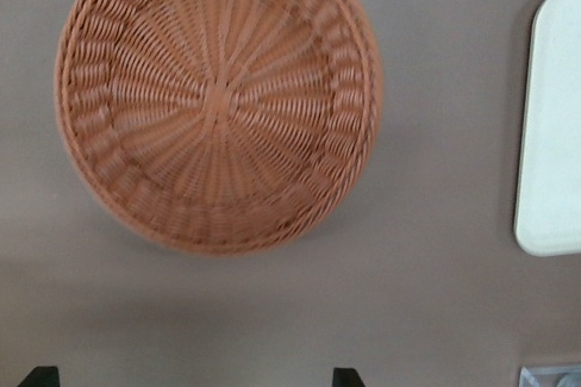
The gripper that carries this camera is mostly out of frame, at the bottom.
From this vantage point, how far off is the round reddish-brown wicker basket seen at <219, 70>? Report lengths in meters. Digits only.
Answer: 0.443
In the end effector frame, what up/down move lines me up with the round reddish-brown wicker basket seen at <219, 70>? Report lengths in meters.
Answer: 0.153 up
